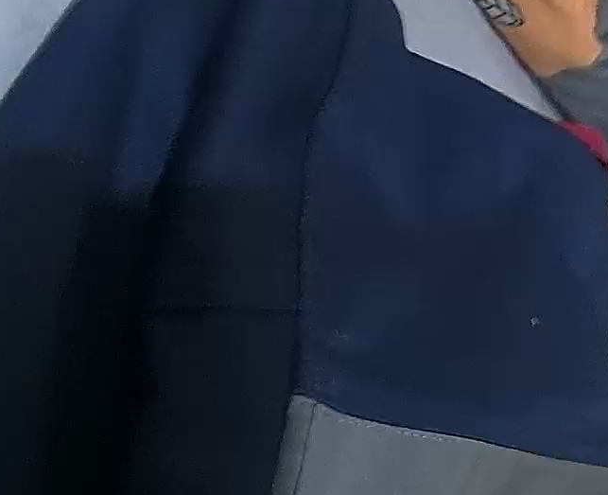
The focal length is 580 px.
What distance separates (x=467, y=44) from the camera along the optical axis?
43.6 centimetres

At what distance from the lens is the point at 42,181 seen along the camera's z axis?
0.081m

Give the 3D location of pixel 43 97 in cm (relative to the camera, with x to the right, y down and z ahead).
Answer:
(-4.2, -2.7, 8.8)

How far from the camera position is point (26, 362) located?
71 mm

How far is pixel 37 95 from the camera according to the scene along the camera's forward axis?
3.46 inches

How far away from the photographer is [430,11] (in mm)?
403

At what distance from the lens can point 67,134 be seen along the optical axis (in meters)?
0.086

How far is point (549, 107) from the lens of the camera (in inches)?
22.52

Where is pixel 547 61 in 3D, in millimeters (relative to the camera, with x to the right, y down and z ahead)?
(243, -199, 533)

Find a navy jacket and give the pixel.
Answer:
(435,283)

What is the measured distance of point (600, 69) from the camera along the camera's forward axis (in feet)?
1.728
